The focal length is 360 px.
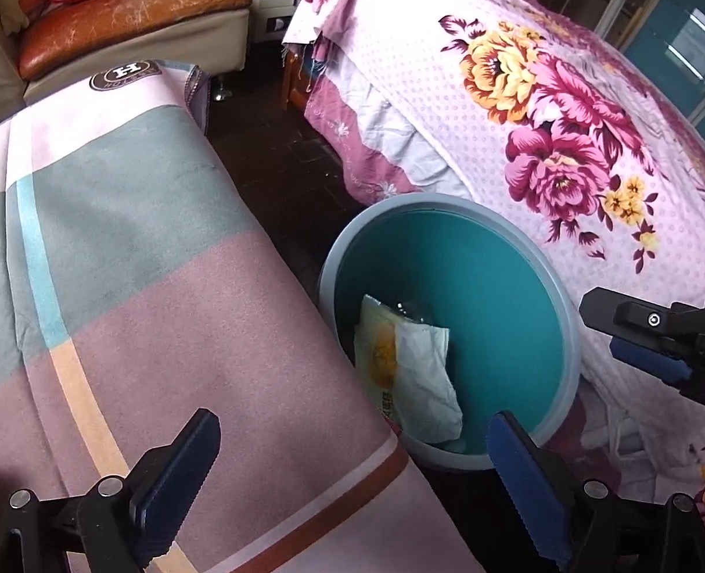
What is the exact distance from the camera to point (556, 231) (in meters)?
0.360

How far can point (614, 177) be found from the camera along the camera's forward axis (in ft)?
0.929

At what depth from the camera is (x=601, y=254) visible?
1.047 feet

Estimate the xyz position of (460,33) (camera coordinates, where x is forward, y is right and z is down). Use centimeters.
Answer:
(34.4, 13.1, -31.3)

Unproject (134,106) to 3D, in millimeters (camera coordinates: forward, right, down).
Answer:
(230, -179, -155)

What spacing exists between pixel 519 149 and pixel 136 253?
38.7cm

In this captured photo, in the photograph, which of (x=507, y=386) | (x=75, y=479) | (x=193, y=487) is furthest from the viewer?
(x=507, y=386)

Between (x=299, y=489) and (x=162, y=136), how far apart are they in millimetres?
242

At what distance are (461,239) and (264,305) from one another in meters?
0.239

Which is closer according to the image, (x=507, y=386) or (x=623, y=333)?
(x=623, y=333)

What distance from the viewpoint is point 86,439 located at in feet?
0.393

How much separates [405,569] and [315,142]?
1022 millimetres

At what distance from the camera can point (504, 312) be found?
362mm

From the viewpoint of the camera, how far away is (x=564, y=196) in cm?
33.7

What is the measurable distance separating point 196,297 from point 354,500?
12.2cm

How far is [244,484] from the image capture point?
5.13 inches

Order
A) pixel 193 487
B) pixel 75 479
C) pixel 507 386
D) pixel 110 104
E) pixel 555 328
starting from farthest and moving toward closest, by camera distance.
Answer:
pixel 507 386 → pixel 555 328 → pixel 110 104 → pixel 75 479 → pixel 193 487

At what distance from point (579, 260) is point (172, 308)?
15.43 inches

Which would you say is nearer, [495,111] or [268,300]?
[268,300]

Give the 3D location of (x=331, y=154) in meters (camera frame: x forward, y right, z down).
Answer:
(0.958, -0.059, -0.373)

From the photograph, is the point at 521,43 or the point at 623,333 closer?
the point at 623,333

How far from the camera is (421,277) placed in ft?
1.311

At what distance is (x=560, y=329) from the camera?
29.0cm
